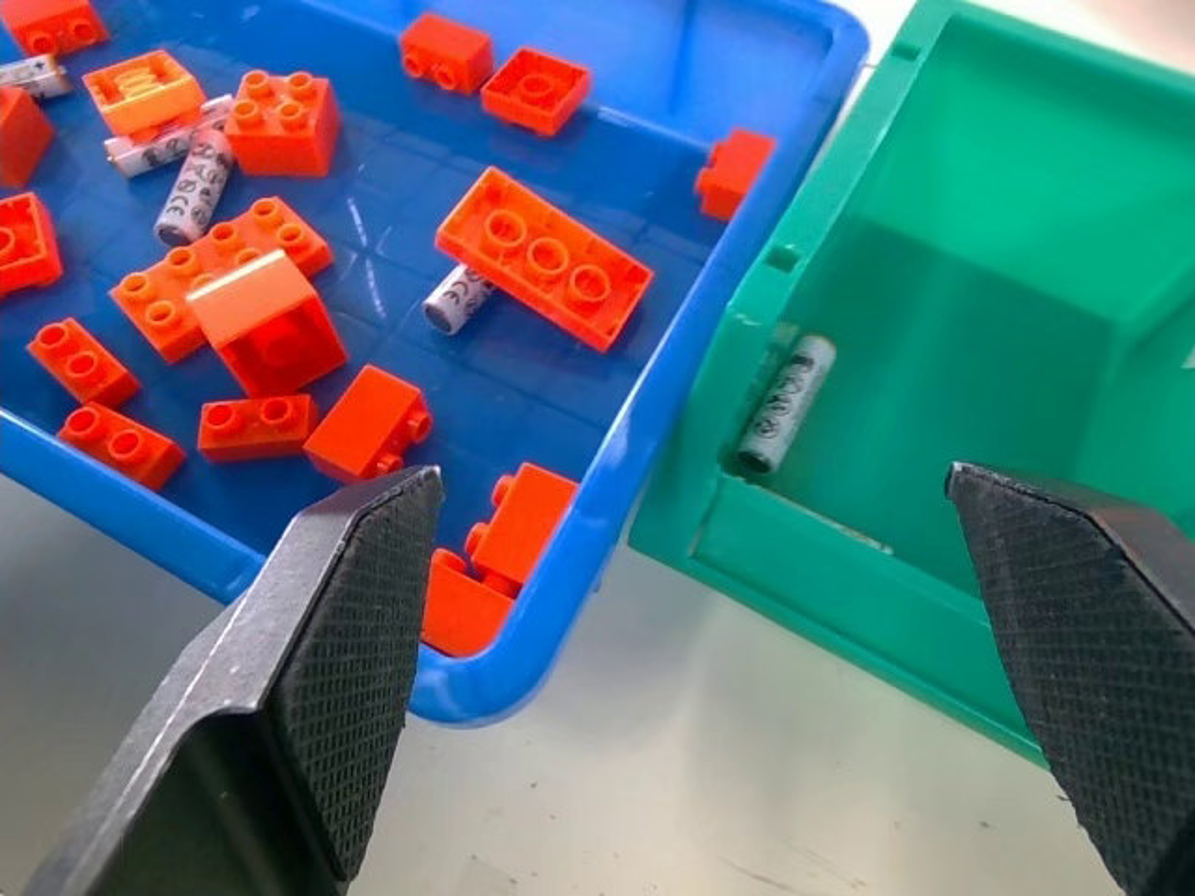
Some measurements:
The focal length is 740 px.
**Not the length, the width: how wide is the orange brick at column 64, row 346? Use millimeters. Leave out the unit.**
15

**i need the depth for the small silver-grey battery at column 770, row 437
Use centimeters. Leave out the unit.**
21.4

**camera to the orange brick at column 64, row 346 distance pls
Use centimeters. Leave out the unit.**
21.7

